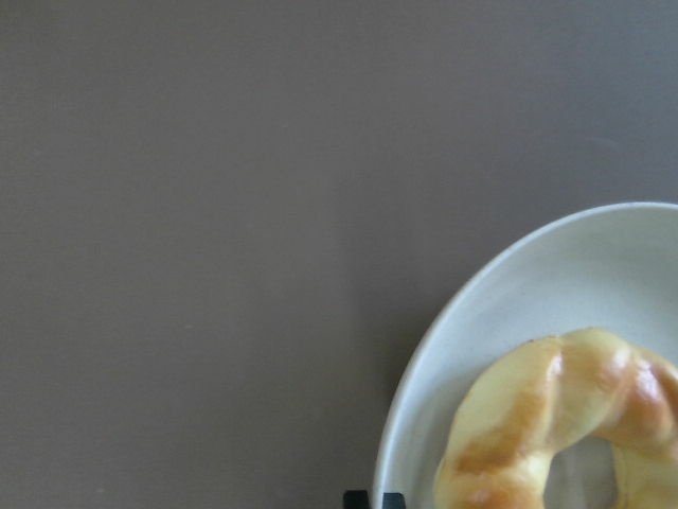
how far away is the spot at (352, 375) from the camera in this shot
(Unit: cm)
I'd say 17.4 cm.

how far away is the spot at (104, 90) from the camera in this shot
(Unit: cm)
I'd say 18.0 cm.

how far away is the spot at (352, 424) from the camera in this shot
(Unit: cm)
I'd say 17.3 cm.

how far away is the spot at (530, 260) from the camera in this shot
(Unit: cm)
I'd say 17.3 cm.

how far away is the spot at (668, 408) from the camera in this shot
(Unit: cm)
I'd say 15.2 cm.

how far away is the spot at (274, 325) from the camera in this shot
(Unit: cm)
I'd say 17.5 cm.

